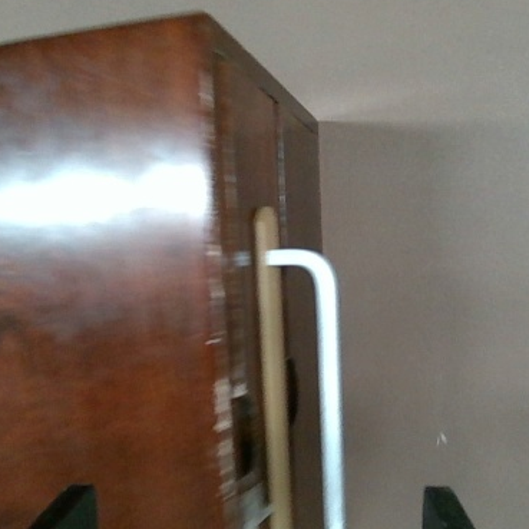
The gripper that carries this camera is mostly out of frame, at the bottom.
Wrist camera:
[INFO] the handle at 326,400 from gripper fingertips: 10.6 centimeters.
